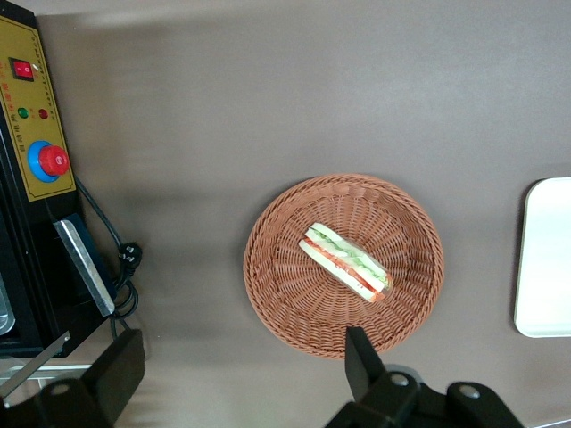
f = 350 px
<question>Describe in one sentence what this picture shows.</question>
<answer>A sandwich lies in a round brown basket on a grey surface, with a black machine with a yellow control panel on the left, part of a white rounded-corner object on the right, and black gripper parts at the bottom.</answer>
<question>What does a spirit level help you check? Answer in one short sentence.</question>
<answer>It helps you check whether a surface is perfectly horizontal or vertical.</answer>
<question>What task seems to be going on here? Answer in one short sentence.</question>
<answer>A robot or hand-held gripper seems to be picking up or placing a sandwich.</answer>
<question>Tell me the distance from the viewpoint to the basket at pixel [285, 294].</question>
<answer>The depth is 22.4 in.</answer>
<question>Checking: how far is the spot at pixel [302, 233] from the basket at pixel [285, 294]?</question>
<answer>4.3 in</answer>
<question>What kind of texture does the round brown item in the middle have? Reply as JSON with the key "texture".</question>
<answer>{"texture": "woven"}</answer>
<question>depth of the spot at pixel [95, 188]</question>
<answer>21.9 in, roughly.</answer>
<question>Along the viewing direction, how far away is the spot at pixel [212, 98]?</question>
<answer>20.1 in, roughly.</answer>
